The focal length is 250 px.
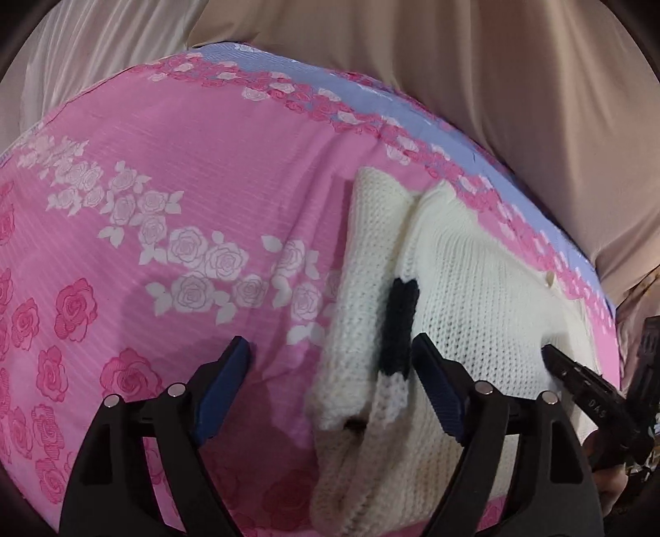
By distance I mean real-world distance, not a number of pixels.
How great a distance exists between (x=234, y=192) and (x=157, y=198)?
0.056 meters

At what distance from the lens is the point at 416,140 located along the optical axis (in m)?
0.341

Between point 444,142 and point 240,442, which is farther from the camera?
point 444,142

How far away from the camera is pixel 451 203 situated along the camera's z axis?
0.215 metres

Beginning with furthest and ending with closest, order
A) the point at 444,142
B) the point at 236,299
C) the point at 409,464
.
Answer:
1. the point at 444,142
2. the point at 236,299
3. the point at 409,464

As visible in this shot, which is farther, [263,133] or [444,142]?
[444,142]

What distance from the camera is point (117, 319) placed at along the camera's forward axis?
10.4cm

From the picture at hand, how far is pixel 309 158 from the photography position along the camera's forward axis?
212 millimetres

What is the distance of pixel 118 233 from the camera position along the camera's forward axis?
0.411 feet

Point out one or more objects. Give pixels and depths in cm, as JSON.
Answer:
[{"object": "white sweater", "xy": [474, 289], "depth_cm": 16.7}, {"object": "pink bedsheet", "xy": [164, 186], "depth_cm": 14.7}]

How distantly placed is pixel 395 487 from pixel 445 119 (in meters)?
0.688

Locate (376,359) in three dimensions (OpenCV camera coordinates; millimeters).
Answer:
(22, 40, 110)

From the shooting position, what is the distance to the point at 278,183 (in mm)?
183

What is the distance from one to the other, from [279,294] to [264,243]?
3.4 centimetres

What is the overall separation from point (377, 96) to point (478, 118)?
26.6cm

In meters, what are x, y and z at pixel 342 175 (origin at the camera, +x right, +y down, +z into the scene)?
(0.013, -0.084, 0.214)

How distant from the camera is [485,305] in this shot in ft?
0.536

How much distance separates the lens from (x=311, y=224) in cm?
16.9
